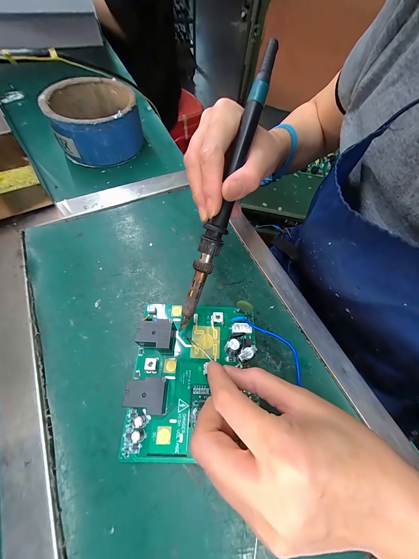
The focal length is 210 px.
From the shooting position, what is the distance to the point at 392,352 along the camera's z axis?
0.203 meters

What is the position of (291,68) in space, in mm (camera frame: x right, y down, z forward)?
(301, -777, 785)

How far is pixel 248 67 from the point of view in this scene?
2.862ft

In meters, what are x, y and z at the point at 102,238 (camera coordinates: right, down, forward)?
(-0.134, -0.051, 0.267)

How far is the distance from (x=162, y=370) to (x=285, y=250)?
280 millimetres

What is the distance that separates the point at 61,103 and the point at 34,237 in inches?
8.69

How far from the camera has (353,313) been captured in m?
0.215

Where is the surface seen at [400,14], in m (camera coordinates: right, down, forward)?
(0.146, -0.202, 0.163)

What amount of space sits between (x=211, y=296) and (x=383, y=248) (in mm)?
155

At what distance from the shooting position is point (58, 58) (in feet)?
1.127

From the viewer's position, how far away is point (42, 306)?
220mm

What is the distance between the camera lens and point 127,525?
153 mm

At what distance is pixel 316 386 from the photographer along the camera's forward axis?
20.0 cm

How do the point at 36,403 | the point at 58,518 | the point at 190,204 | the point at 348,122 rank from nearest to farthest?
the point at 58,518 < the point at 36,403 < the point at 348,122 < the point at 190,204

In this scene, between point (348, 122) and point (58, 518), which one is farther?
point (348, 122)

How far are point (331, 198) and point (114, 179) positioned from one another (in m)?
0.286

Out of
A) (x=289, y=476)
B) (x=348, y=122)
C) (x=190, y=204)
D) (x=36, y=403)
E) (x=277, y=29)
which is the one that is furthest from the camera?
(x=277, y=29)

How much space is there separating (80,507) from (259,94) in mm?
332

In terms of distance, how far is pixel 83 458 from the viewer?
16.7 cm

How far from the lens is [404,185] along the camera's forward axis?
0.549 ft

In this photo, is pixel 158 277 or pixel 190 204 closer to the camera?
pixel 158 277

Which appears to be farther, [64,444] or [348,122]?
[348,122]

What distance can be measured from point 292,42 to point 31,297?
1.098 metres
